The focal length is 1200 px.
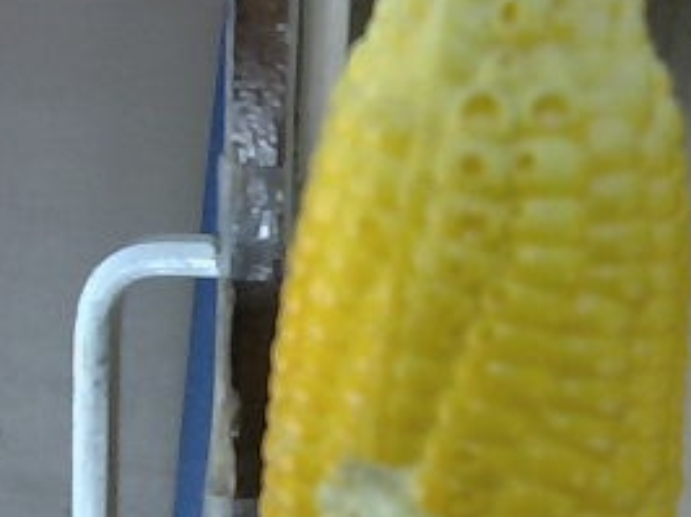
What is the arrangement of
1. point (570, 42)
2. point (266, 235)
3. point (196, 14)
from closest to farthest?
point (570, 42) → point (266, 235) → point (196, 14)

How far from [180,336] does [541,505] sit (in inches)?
11.71

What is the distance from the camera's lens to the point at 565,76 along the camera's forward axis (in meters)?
0.12

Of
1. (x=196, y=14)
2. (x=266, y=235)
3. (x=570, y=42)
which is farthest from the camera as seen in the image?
(x=196, y=14)

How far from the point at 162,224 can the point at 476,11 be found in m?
0.29

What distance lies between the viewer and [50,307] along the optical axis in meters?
0.40

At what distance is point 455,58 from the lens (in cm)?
11.6

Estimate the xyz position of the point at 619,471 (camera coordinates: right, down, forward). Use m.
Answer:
(0.028, 0.022, 0.121)

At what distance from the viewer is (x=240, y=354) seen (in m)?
0.21

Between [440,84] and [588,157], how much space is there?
16 mm

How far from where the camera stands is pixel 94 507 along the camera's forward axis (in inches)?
10.28

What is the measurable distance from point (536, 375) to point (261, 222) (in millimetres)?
100

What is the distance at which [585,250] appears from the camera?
116 mm

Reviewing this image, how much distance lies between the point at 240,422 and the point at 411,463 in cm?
9.9

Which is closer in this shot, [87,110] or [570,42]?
[570,42]

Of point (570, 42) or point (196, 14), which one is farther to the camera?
point (196, 14)

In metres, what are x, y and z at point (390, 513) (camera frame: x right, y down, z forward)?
(0.005, 0.026, 0.122)

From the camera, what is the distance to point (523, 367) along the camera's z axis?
0.383 ft

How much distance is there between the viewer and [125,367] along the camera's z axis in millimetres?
407

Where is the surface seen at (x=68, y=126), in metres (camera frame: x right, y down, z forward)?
(-0.090, -0.043, 0.394)

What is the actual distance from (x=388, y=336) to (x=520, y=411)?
1.5 cm

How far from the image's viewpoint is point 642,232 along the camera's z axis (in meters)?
0.12

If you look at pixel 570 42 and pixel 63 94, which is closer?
pixel 570 42
